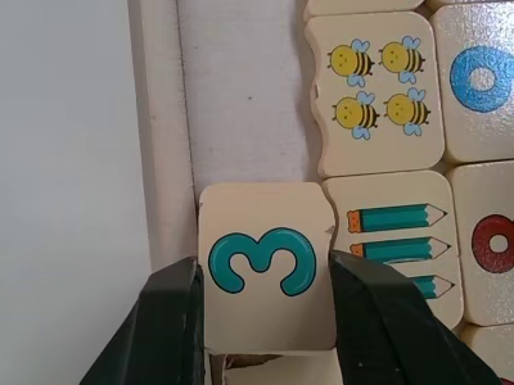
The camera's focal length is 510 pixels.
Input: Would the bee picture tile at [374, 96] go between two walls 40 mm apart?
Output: yes
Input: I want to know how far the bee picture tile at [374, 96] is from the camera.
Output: about 110 mm
